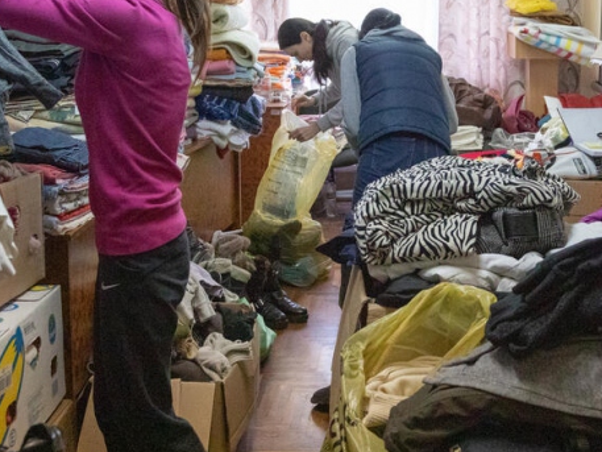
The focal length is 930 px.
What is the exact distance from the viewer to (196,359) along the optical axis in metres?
2.44

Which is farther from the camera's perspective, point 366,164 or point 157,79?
point 366,164

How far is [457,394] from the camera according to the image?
141cm

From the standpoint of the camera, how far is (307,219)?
163 inches

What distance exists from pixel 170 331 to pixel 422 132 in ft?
3.83

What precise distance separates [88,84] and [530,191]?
953 mm

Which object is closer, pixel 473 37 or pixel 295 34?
pixel 295 34

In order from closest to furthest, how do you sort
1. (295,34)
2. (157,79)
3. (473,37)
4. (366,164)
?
(157,79)
(366,164)
(295,34)
(473,37)

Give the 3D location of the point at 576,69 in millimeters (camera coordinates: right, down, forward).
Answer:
(1547, -886, 5072)

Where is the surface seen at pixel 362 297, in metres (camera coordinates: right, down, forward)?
(0.16, 0.18, 2.33)

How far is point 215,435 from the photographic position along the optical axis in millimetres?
2302

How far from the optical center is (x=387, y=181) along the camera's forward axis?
220 centimetres

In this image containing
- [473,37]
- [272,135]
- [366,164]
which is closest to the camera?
[366,164]

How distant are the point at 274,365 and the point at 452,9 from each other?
294cm

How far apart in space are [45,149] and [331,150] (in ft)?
6.93

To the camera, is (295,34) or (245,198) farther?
(245,198)

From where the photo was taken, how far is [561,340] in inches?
55.2

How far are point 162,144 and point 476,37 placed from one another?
153 inches

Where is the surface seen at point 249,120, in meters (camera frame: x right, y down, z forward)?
(-0.19, -0.41, 3.63)

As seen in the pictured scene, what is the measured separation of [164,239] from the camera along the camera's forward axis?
1798 millimetres

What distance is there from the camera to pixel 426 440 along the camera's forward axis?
142 centimetres

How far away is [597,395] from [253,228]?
9.42ft

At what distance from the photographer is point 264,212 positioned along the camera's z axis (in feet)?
13.5
